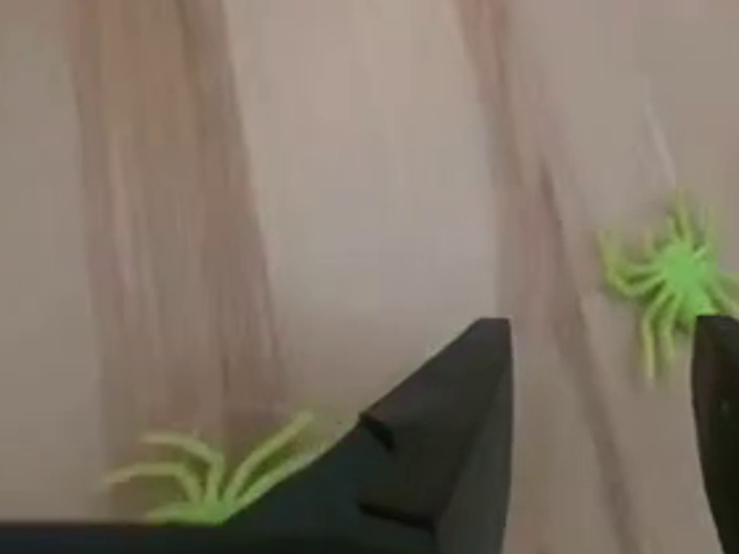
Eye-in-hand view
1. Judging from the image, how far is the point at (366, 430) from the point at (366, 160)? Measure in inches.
2.6 inches
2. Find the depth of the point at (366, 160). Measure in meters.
0.135 meters
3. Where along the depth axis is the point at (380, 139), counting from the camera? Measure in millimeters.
136 millimeters
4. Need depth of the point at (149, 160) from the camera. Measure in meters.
0.130 meters
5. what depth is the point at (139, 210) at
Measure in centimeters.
12.9 centimeters
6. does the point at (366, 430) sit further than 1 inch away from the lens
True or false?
true
